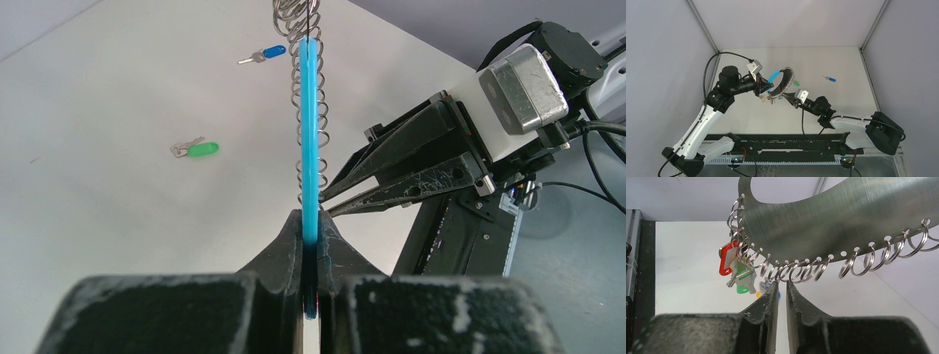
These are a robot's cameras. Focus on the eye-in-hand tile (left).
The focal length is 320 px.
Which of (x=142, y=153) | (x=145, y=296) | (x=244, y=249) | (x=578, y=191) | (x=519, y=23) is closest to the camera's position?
(x=145, y=296)

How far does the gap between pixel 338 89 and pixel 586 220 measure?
1.691 ft

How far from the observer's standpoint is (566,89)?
8.72 inches

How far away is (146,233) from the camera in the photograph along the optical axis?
1.416ft

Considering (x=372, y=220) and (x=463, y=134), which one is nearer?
(x=463, y=134)

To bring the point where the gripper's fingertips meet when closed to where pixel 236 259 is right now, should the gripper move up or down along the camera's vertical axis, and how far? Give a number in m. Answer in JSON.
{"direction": "down", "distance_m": 0.094}

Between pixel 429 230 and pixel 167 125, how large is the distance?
45.8 centimetres

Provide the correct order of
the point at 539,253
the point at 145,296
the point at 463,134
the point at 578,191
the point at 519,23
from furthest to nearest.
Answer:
1. the point at 519,23
2. the point at 578,191
3. the point at 539,253
4. the point at 463,134
5. the point at 145,296

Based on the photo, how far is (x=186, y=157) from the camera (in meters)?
0.490

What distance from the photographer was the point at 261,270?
0.256 ft

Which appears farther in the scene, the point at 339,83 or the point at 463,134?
the point at 339,83

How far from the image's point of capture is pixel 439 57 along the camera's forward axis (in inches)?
27.61

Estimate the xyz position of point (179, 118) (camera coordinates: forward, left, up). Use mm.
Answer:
(518, 222, 100)

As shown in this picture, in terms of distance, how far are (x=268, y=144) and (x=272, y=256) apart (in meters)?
0.451

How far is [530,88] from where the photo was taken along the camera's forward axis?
166mm

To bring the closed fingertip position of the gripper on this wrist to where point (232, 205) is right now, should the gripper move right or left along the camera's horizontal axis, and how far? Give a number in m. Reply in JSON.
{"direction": "left", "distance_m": 0.120}

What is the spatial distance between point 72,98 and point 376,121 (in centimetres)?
50.5

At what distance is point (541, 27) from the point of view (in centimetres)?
22.4

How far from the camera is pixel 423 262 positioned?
49.0cm

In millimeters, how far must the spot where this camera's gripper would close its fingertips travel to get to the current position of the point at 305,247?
48

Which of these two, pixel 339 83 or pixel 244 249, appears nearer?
pixel 244 249

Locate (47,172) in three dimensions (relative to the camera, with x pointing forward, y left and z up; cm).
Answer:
(44.1, 37.6, 0.9)

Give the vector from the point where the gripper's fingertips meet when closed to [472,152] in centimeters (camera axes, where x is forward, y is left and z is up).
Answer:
(6.2, -10.7, 3.5)

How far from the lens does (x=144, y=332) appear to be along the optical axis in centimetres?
3.0

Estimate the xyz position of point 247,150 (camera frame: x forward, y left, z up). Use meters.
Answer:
(0.515, 0.110, 0.046)

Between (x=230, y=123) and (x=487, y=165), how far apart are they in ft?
1.362

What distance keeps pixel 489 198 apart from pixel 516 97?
1.428 feet
